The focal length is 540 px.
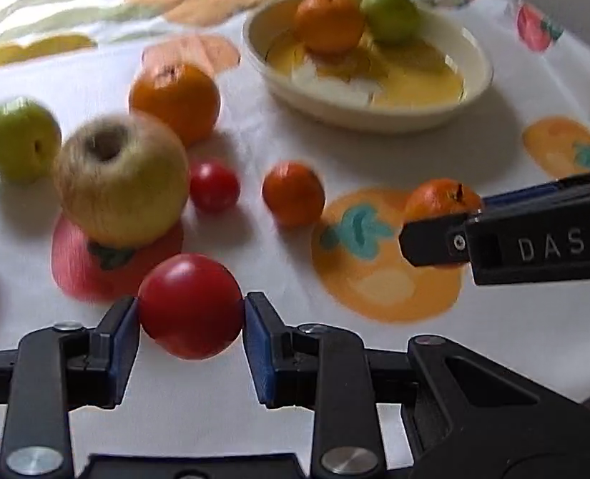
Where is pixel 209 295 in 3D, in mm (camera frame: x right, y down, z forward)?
(-23, 15, 143)

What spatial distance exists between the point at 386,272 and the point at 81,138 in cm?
17.8

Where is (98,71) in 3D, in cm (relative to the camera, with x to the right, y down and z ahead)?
(-16.1, -13.9, 40.6)

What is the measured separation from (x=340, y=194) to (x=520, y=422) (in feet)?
0.855

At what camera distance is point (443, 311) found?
27.7 cm

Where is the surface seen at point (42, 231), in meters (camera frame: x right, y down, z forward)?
(-0.147, -0.003, 0.288)

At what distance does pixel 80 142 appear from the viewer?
25.6 centimetres

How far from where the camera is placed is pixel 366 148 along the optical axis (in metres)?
0.360

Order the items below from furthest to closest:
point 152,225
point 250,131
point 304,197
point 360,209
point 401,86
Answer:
point 401,86, point 250,131, point 360,209, point 304,197, point 152,225

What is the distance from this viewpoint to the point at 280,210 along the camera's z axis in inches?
11.45

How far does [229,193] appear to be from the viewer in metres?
0.301

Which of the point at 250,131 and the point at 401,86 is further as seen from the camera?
the point at 401,86

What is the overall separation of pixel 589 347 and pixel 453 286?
91mm

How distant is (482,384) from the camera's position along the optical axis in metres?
0.095

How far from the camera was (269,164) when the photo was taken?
1.121ft

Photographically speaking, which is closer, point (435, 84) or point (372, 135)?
point (372, 135)

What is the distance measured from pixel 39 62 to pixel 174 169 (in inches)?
9.89

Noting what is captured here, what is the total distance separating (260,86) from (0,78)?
0.741ft

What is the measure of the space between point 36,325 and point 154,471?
0.216m

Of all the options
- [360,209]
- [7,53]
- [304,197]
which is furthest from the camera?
[7,53]

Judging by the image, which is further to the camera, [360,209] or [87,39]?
[87,39]

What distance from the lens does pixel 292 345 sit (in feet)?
0.379

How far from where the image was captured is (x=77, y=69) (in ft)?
1.333
